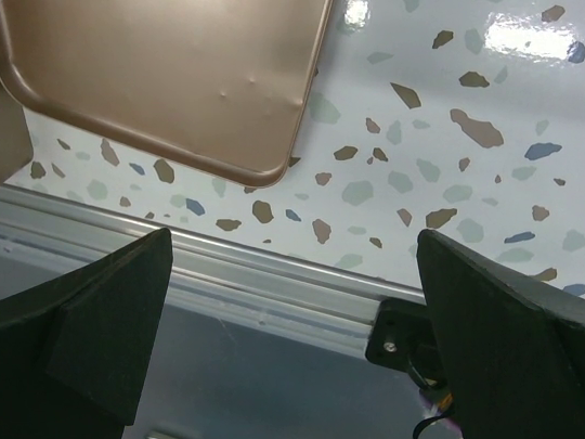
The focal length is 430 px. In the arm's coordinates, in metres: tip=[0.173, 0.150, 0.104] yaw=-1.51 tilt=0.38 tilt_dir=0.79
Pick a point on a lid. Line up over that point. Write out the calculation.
Lid: at (165, 38)
Going straight down, the gripper lands at: (343, 121)
Gap right in the image ~ -0.098 m
Gap up in the image ~ 0.038 m
Image right, in the arm's axes = (cos(yaw), sin(yaw)) = (cos(-1.51), sin(-1.51)) = (0.061, -0.998)
Image up, in the arm's axes = (-sin(yaw), cos(yaw)) = (0.998, 0.061)
Move = gap right * image right + gap up * image up = -0.098 * (0.061, -0.998) + 0.038 * (0.998, 0.061) = (0.032, 0.100) m
Target = tip + move = (0.173, 0.150) + (0.032, 0.100) = (0.205, 0.250) m
Length of the move = sqrt(0.032**2 + 0.100**2) = 0.105 m
Already lined up (within 0.02 m)? 0.105 >= 0.02, so no
